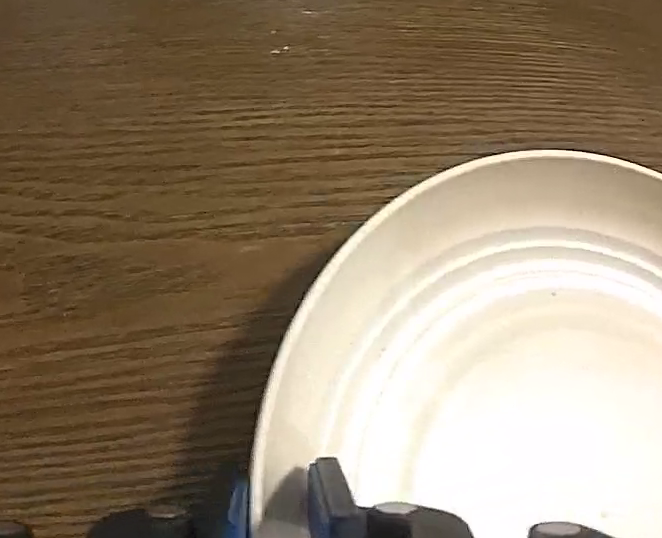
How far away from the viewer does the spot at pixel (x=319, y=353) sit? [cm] About 17.7 cm.
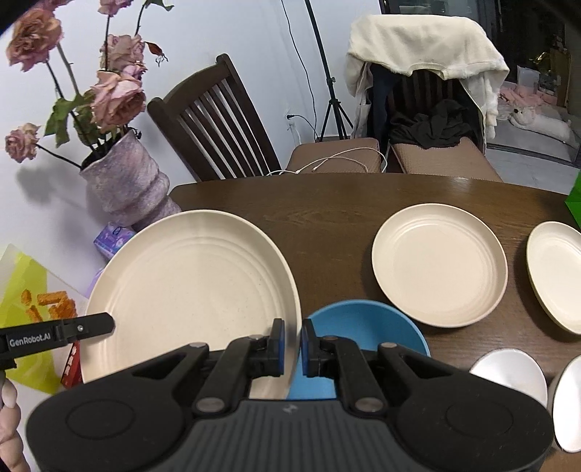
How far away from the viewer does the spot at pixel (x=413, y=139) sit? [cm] About 90.6 cm.
